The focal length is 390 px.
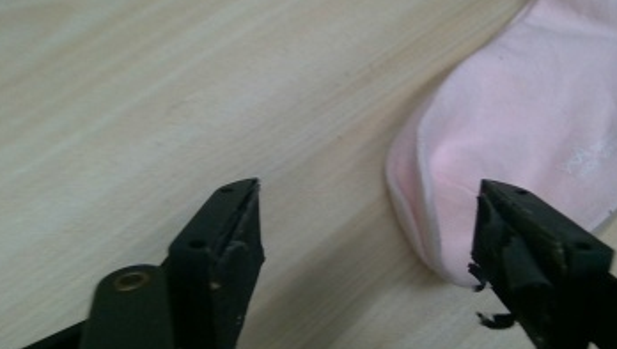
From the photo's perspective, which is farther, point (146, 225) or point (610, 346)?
point (146, 225)

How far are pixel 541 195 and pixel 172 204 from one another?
0.452 ft

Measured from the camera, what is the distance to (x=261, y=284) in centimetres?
12.8

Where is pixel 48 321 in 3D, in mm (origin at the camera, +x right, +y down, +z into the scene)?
(-79, 45, 120)

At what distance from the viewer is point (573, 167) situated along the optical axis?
15.2 centimetres

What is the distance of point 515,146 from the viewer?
0.151 metres

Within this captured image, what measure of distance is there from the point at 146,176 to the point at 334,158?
6.7cm

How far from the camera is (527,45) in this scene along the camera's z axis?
6.53 inches

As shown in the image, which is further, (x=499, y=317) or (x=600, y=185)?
(x=600, y=185)

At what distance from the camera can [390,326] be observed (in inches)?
5.00

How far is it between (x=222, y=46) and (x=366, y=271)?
0.342 ft

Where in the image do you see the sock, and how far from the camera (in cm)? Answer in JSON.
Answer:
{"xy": [561, 108], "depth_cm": 15.9}

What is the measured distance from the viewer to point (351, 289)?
0.130 meters

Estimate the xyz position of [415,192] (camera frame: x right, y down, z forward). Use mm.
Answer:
(38, 6, 132)

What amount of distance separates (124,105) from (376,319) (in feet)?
0.389

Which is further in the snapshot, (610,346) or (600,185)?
(600,185)

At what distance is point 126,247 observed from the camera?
129 millimetres

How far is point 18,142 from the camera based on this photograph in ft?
0.451
